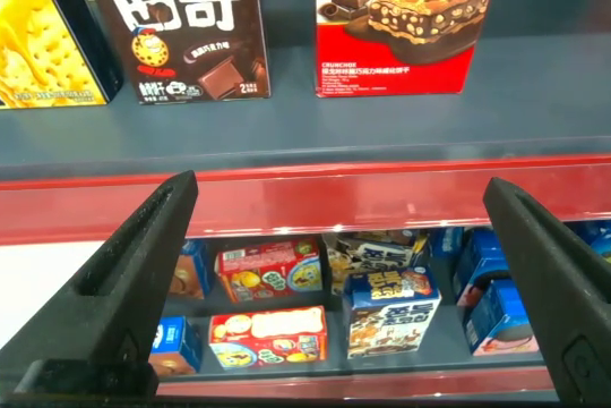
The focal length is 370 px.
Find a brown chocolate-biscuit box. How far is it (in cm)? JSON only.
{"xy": [189, 41], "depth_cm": 22.9}
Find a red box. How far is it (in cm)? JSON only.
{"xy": [259, 339], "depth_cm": 48.6}
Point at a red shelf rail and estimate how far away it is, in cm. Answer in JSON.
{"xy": [370, 196], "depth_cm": 22.4}
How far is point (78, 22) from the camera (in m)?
0.23
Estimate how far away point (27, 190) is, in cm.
22.2
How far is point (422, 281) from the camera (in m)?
0.45
